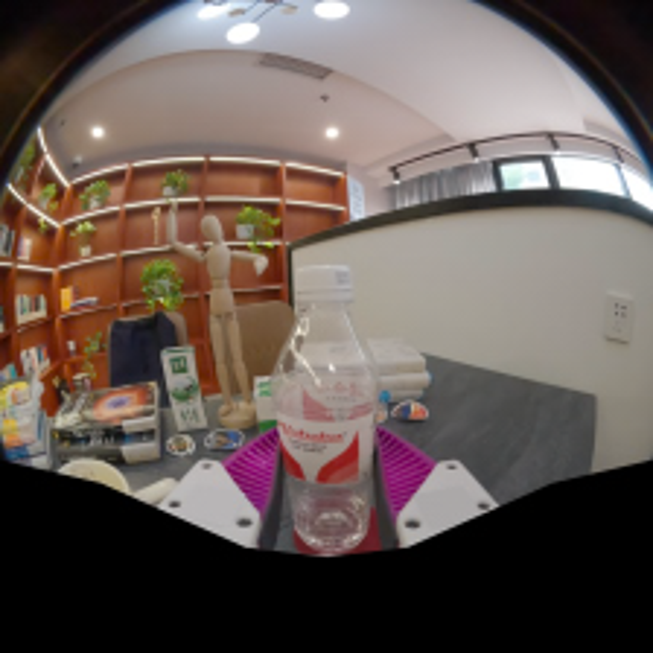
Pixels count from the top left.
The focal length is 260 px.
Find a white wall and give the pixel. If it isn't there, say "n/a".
(511, 307)
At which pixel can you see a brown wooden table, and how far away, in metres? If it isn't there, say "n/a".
n/a
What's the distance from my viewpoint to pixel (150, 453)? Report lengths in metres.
0.25 m
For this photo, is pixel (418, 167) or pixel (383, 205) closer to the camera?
Pixel (418, 167)
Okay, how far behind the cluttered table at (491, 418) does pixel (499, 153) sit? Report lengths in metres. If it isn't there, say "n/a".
1.14 m
